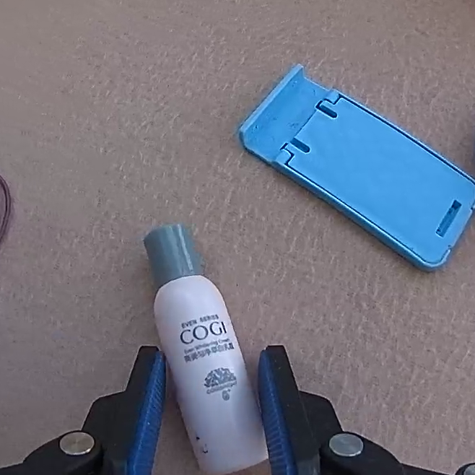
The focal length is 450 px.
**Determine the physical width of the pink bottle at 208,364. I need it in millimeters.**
about 20 mm

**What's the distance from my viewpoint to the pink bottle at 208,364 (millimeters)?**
about 113 mm

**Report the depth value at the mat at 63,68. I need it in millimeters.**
about 177 mm

